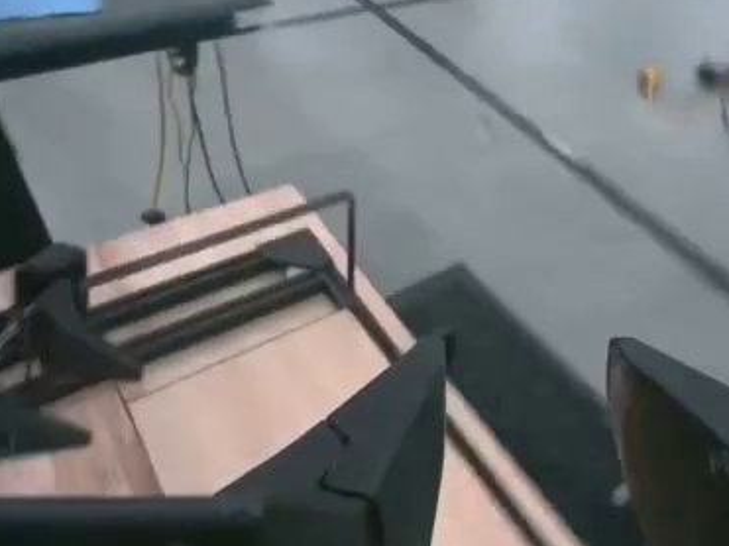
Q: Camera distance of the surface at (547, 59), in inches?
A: 113.1 inches, roughly.
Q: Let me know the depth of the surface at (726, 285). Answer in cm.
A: I'd estimate 185.3 centimeters.
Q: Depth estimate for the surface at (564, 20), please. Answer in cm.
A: The surface at (564, 20) sits about 318.6 centimeters away.
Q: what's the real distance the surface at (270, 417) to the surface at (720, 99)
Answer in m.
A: Roughly 2.894 meters.
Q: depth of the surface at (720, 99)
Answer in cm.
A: Depth: 268.0 centimeters.
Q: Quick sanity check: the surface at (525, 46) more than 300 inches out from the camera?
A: nope
